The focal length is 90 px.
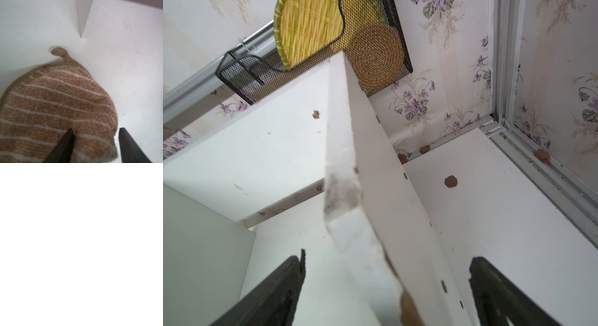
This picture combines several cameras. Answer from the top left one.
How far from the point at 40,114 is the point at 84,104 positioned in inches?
2.06

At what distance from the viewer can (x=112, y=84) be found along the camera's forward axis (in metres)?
0.17

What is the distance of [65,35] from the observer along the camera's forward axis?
163 mm

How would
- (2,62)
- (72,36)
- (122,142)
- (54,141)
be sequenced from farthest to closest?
1. (72,36)
2. (2,62)
3. (54,141)
4. (122,142)

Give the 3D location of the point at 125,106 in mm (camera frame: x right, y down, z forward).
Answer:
(86, 45, 165)

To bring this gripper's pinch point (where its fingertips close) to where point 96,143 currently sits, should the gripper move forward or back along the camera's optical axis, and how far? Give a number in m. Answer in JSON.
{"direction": "back", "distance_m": 0.023}

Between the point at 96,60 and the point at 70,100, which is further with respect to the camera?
the point at 96,60

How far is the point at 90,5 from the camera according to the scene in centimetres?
10.9

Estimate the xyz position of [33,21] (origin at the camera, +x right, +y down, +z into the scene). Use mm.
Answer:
(-74, -88, 158)

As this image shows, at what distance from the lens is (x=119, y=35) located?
183 mm

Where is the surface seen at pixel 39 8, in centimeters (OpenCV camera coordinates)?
(-6.6, -11.2, 16.2)

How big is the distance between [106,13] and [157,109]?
224 millimetres

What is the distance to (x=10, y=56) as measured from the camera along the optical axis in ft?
0.48

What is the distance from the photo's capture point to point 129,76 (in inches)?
6.87

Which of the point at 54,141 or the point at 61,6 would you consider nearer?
the point at 54,141

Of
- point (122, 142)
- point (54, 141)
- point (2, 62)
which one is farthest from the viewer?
point (2, 62)

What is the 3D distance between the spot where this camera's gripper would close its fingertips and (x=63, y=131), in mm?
37

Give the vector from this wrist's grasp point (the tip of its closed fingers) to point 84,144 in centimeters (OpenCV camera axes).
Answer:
(-1.4, -0.2, -2.0)

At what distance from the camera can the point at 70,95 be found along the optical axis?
122 millimetres

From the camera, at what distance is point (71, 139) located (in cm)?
8.2

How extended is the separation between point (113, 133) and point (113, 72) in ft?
0.38

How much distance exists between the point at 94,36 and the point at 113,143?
0.533ft

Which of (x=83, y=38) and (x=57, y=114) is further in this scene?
(x=83, y=38)

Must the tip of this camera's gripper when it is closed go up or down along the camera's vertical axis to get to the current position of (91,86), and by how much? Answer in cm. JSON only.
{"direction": "up", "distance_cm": 4.3}

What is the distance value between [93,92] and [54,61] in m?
0.08

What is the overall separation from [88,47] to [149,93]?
0.16 m

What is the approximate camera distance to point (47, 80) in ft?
0.41
